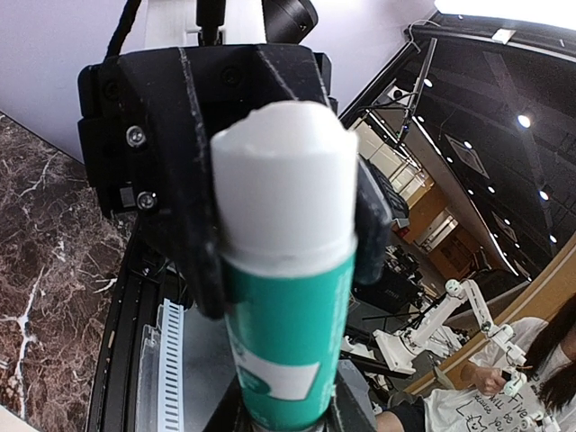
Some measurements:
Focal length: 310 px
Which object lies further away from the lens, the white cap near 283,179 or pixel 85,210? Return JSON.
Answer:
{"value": "pixel 85,210"}
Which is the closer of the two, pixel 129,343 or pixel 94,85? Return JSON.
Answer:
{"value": "pixel 94,85"}
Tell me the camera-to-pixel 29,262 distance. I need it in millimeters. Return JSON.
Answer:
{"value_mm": 341}
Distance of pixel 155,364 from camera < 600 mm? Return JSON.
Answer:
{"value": true}
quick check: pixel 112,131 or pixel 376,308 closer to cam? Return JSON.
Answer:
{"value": "pixel 112,131"}
